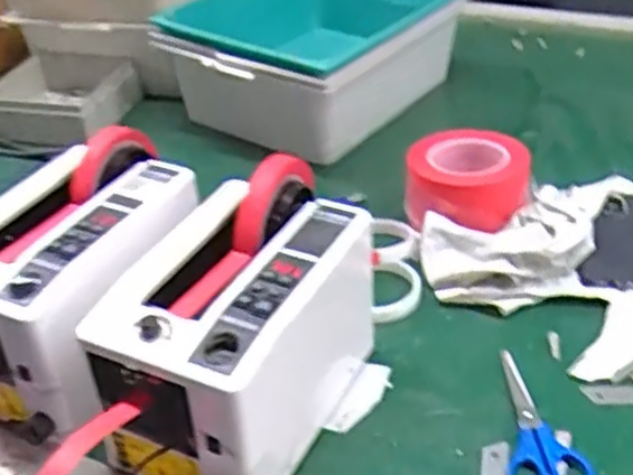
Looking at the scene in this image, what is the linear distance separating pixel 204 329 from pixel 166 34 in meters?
0.58

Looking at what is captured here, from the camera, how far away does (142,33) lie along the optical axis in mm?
1028

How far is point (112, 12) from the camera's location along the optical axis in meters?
1.07

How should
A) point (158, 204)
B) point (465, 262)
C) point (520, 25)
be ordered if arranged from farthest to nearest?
1. point (520, 25)
2. point (465, 262)
3. point (158, 204)

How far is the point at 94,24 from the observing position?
108.5 centimetres

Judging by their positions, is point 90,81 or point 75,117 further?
point 90,81

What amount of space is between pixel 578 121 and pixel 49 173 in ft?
2.36

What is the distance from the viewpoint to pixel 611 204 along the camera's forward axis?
2.724 feet

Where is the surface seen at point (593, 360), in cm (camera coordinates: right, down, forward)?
(23.2, 10.3, 66.9)

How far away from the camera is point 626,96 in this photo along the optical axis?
3.755 feet

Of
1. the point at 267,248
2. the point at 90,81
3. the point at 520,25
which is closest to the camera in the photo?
the point at 267,248

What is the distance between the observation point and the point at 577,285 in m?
0.75

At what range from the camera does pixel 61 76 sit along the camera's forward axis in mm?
1146

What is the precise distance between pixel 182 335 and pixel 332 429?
0.571ft

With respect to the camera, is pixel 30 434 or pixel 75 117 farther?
pixel 75 117

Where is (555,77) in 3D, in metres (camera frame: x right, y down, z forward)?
(0.352, -0.236, 1.177)

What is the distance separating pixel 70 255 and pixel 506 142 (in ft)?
1.53

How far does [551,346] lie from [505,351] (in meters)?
0.04

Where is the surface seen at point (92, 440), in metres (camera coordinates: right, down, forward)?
(-0.138, 0.125, 0.488)

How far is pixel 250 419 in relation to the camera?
510 mm

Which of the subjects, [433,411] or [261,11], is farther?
[261,11]

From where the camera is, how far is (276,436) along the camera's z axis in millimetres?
555

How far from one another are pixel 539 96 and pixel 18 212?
75.4cm
